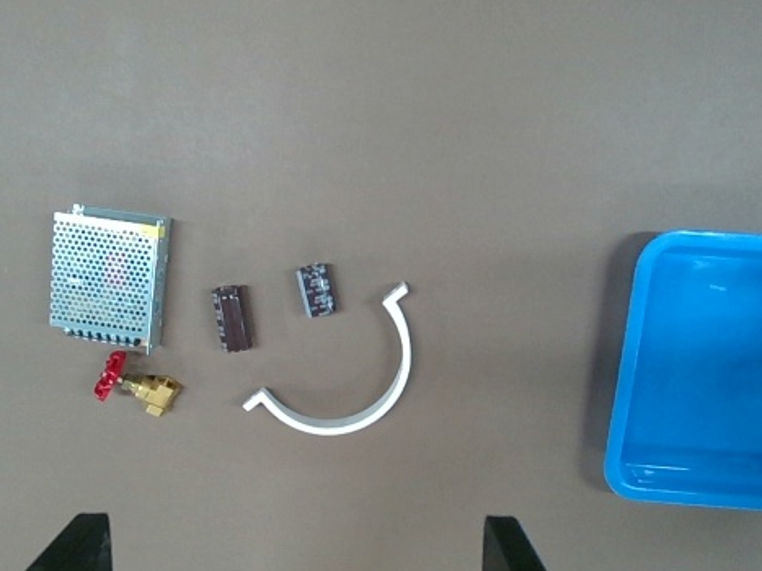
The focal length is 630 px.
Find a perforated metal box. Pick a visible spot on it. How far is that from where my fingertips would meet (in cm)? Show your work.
Where the fingertips would meet: at (296, 551), depth ≈ 16.4 cm
Perforated metal box: at (108, 252), depth ≈ 58.6 cm
Forward = object depth − fingertip depth = 58.6 − 16.4 = 42.2 cm
Right of the fingertips ≈ -20.1 cm
Down from the fingertips ≈ -11.8 cm
Total distance = √(forward² + right² + down²) = √(42.2² + (-20.1)² + (-11.8)²) = 48.2 cm
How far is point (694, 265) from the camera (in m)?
0.60
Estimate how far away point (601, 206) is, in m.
0.59
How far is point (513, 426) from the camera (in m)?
0.64
